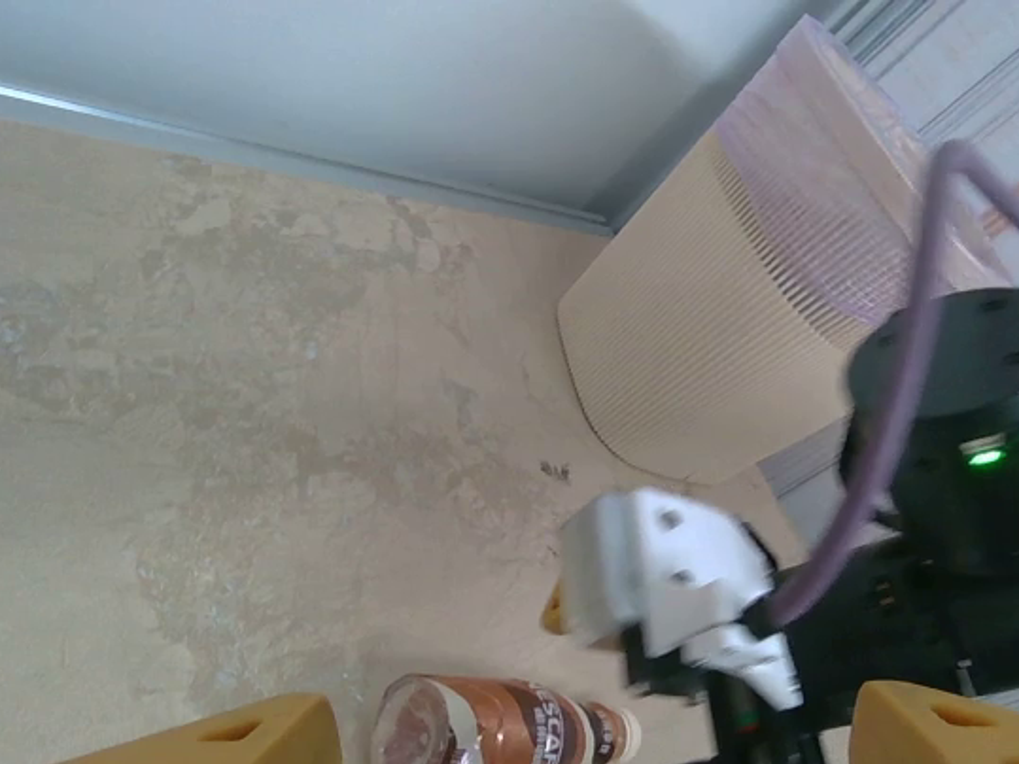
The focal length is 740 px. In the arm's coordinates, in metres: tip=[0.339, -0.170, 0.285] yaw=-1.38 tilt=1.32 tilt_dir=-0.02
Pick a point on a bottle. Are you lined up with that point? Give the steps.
Bottle: at (481, 740)
Spot straight below the gripper: below the image
Error right in the image ≈ 0.110 m
Error up in the image ≈ 0.097 m
Image right, in the arm's axes = (cos(yaw), sin(yaw)) = (cos(-1.38), sin(-1.38)) = (0.190, -0.982)
Image up, in the arm's axes = (-sin(yaw), cos(yaw)) = (0.982, 0.190)
Move = error right · image right + error up · image up = 0.110 · (0.190, -0.982) + 0.097 · (0.982, 0.190) = (0.116, -0.090) m
Target = tip + move = (0.339, -0.170) + (0.116, -0.090) = (0.455, -0.260) m
Length of the move = √(0.116² + (-0.090)²) = 0.147 m
Lined up (within 0.02 m)? 0.147 ≥ 0.02, so no
